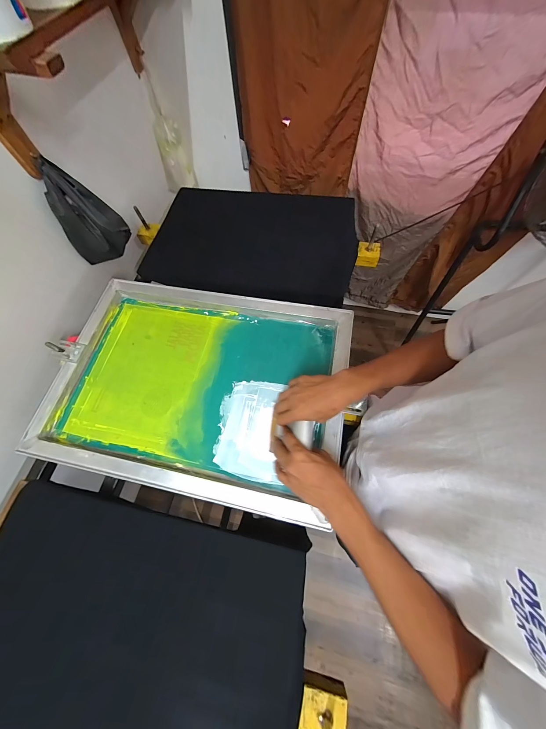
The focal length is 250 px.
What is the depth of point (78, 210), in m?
0.622
